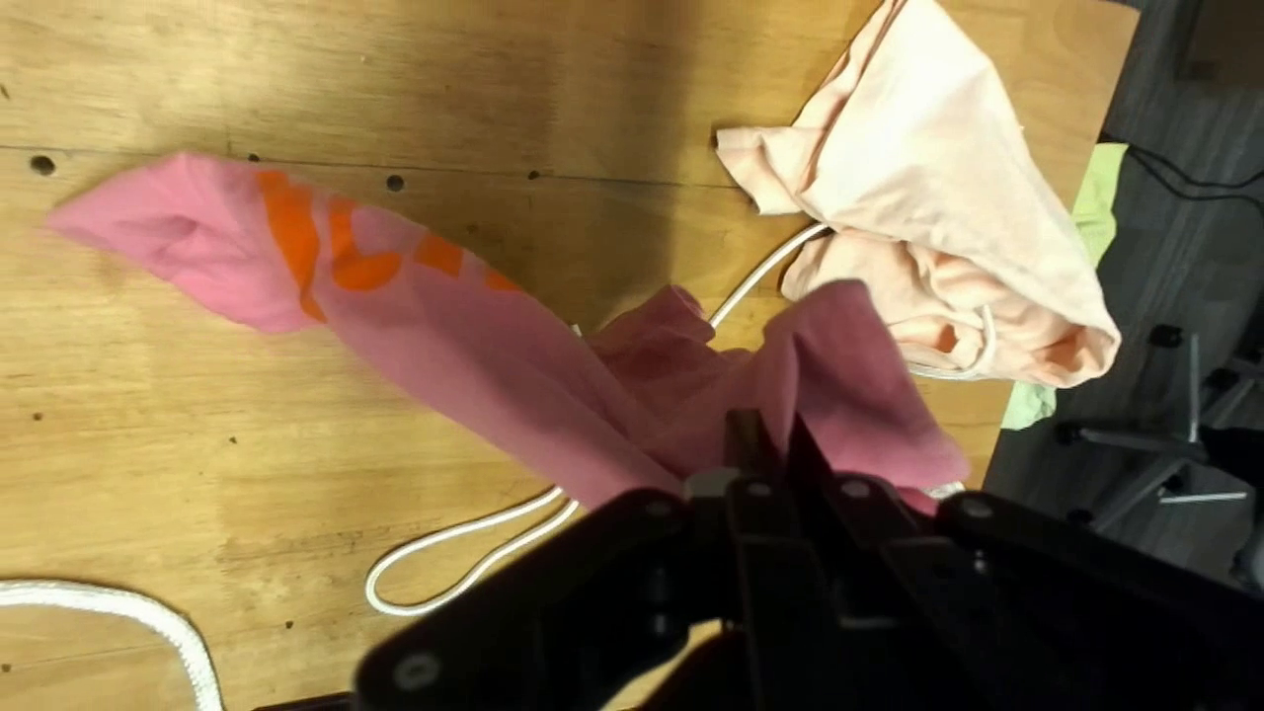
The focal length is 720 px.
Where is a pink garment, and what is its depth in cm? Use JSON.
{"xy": [897, 161], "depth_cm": 46.4}
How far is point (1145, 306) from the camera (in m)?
2.24
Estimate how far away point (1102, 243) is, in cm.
201.2
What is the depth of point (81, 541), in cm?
42.0
